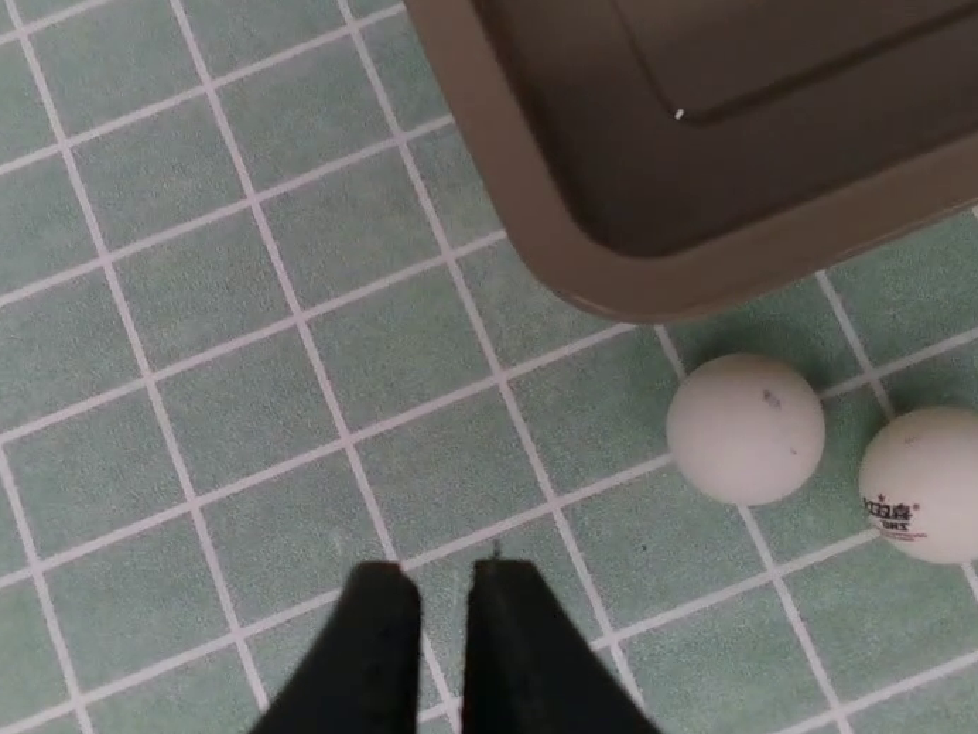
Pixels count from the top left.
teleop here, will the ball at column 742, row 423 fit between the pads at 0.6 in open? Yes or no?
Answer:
No
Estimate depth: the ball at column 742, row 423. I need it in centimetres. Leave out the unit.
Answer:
32.4
